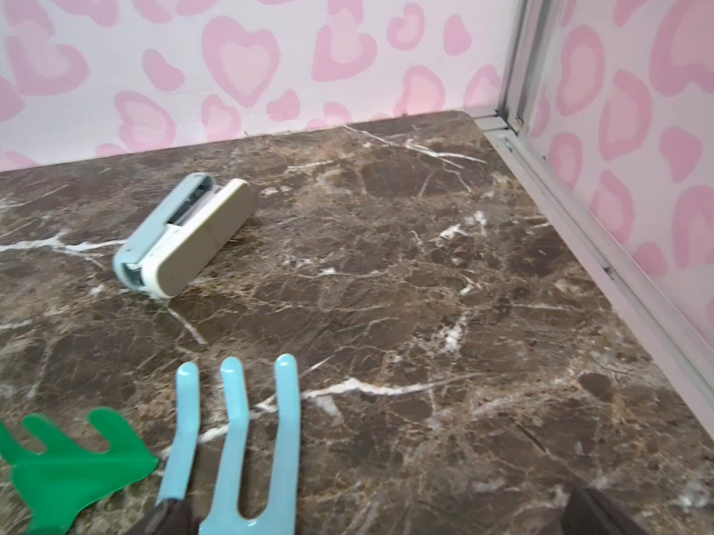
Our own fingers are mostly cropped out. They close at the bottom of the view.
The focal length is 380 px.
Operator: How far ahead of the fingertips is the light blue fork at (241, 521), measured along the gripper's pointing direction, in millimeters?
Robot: 44 millimeters
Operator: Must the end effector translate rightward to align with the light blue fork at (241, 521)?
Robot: nope
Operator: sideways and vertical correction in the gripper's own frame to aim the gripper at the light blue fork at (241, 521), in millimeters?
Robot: 60 millimeters left; 62 millimeters down
